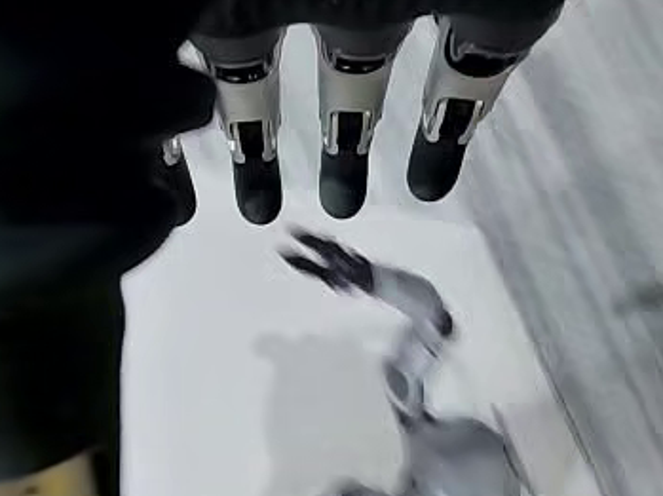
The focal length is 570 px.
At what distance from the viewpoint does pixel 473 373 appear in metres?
0.473

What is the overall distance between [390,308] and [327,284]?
0.219 feet

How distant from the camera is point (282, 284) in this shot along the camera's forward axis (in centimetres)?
34.4

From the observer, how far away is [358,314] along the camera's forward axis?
388mm

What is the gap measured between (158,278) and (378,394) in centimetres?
16.5

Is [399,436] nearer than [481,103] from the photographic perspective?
No

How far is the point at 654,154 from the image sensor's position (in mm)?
541

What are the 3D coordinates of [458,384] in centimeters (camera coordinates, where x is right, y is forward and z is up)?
(9.9, 44.4, -10.8)

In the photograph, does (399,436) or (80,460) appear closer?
(80,460)

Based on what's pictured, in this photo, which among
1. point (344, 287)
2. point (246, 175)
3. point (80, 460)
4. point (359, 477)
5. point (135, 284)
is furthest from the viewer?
point (344, 287)

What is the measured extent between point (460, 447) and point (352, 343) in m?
0.120

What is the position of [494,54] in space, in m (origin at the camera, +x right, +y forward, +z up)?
(0.028, 0.103, 0.033)

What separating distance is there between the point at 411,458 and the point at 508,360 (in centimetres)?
21.4

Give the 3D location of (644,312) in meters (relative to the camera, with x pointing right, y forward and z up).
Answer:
(0.289, 0.541, -0.061)

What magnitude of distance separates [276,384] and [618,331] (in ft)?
1.294

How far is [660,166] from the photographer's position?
537 millimetres

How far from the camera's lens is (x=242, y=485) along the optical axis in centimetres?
25.7

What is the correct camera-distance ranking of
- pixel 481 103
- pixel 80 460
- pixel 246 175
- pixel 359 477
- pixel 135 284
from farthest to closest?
pixel 359 477, pixel 135 284, pixel 246 175, pixel 481 103, pixel 80 460

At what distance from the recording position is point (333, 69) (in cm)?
12.7

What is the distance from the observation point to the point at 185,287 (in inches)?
11.27

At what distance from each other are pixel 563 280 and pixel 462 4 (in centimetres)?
56.5

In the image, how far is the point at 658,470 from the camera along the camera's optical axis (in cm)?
52.8

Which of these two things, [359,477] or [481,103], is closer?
[481,103]
